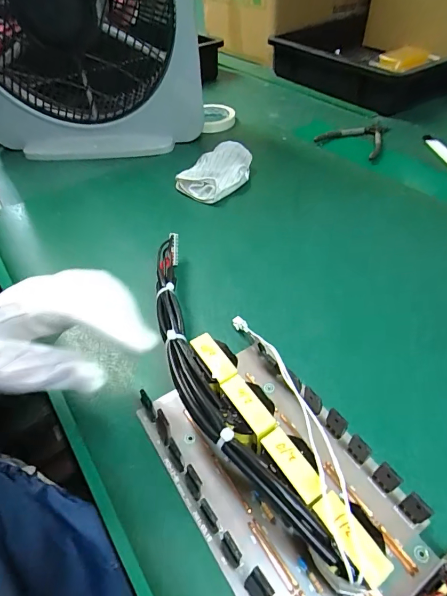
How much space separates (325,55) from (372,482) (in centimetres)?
75.2

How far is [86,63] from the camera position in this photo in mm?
543

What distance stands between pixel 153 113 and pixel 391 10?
724 millimetres

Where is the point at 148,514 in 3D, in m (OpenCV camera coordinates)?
(-0.052, 0.149, 0.258)

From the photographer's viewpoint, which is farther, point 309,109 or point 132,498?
point 309,109

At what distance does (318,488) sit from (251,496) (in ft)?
0.212

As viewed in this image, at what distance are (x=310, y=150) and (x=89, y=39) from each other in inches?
14.29

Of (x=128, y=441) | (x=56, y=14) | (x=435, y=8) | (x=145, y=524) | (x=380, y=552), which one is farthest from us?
(x=435, y=8)

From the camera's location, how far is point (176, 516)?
0.843ft

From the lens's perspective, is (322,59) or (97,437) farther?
(322,59)

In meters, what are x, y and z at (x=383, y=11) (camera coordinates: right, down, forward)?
(0.397, -0.711, 0.932)

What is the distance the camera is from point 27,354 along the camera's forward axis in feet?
0.771

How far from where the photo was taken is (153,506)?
0.261 metres

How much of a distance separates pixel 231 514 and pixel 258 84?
0.860 meters

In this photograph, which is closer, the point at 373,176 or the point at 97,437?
the point at 97,437

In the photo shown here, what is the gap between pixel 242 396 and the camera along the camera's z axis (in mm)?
259

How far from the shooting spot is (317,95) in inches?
30.91

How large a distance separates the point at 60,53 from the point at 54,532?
608 millimetres

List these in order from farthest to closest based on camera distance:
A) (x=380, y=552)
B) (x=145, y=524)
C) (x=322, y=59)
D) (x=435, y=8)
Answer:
(x=435, y=8) → (x=322, y=59) → (x=145, y=524) → (x=380, y=552)

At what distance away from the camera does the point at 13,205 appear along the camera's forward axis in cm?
53.7

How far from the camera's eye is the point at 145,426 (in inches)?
11.79

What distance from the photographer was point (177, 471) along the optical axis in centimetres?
27.4

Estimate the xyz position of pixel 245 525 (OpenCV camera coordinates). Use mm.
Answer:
(14, 152, 251)
